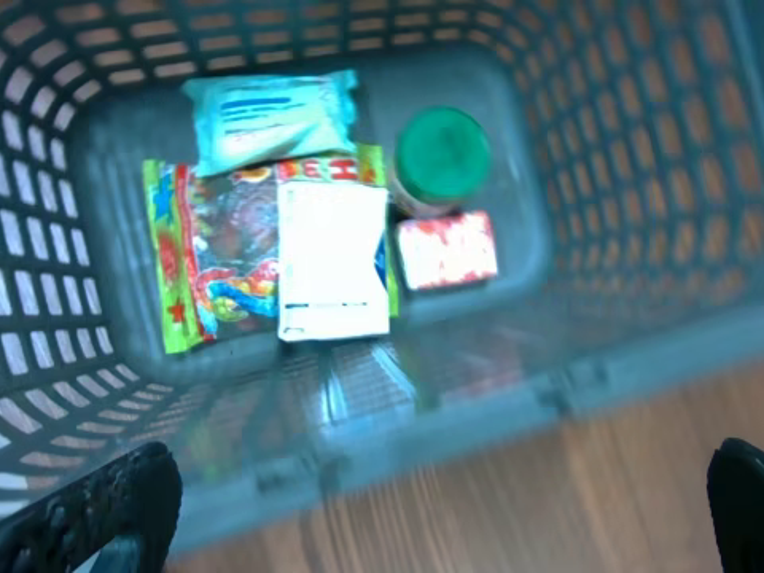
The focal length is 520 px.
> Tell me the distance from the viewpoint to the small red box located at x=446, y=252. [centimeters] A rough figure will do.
41 cm
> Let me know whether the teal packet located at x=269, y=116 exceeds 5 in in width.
nope
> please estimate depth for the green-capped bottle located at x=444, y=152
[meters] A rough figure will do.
0.36 m
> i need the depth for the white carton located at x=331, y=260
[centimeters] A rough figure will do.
37 cm
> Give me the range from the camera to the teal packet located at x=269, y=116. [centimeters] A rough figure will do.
38 cm
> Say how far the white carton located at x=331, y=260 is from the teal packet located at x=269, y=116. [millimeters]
116 mm
